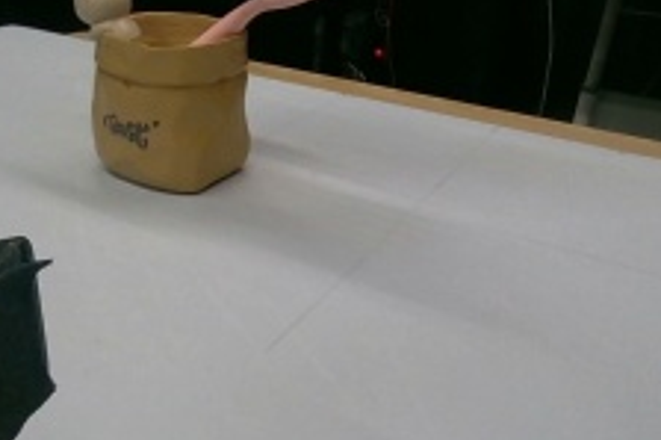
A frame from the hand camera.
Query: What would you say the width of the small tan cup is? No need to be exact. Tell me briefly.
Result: Around 8 cm, I'd say.
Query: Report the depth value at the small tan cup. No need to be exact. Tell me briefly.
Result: Roughly 30 cm.
